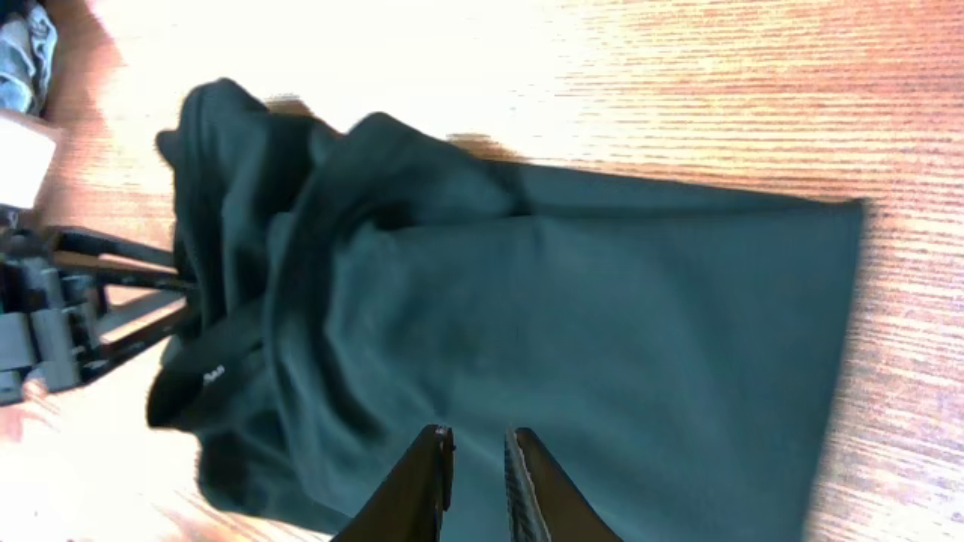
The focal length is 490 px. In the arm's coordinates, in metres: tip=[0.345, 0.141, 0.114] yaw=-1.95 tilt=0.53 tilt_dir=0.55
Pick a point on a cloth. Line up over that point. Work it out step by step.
Cloth: at (463, 292)
Where the gripper would land: (601, 321)
Gap right in the image ≈ -0.063 m
Gap up in the image ≈ 0.007 m
Image right, in the arm's axes = (cos(yaw), sin(yaw)) = (cos(-1.95), sin(-1.95)) = (-0.370, -0.929)
Image up, in the arm's axes = (-sin(yaw), cos(yaw)) = (0.929, -0.370)
Move = gap right × image right + gap up × image up = -0.063 × (-0.370, -0.929) + 0.007 × (0.929, -0.370) = (0.030, 0.056) m
Goal = tip + move = (0.345, 0.141) + (0.030, 0.056) = (0.375, 0.197) m
Distance to move = √(0.030² + 0.056²) = 0.064 m
Lined up before the move (within 0.02 m)? 0.064 ≥ 0.02, so no
